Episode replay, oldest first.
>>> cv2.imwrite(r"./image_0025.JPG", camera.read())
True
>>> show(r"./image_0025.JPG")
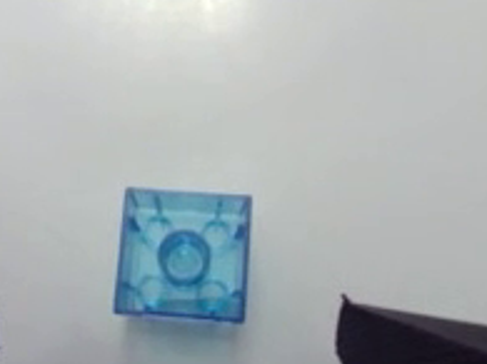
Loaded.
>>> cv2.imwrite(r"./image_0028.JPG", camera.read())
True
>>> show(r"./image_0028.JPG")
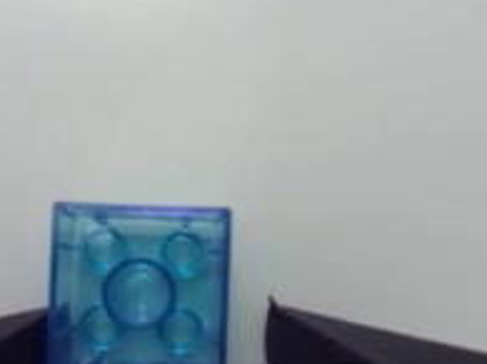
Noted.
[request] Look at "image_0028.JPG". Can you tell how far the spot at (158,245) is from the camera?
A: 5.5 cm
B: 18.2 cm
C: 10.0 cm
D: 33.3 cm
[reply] C: 10.0 cm
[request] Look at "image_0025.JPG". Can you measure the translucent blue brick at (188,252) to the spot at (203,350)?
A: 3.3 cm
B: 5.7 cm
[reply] A: 3.3 cm
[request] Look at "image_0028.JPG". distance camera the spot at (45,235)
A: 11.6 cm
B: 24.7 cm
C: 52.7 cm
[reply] A: 11.6 cm
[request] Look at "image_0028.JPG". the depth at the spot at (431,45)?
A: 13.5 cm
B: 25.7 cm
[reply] A: 13.5 cm
